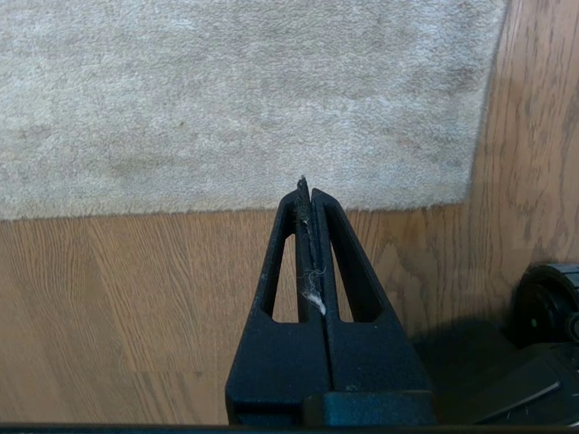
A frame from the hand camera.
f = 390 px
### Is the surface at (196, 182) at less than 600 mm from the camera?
yep

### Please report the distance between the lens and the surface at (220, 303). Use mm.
561 mm

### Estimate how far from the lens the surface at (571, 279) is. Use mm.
450 mm

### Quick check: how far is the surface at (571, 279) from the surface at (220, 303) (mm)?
437 mm

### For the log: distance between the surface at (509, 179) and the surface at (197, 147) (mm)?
381 mm

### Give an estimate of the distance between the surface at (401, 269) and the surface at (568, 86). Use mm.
284 mm

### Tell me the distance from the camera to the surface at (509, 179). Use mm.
487 mm

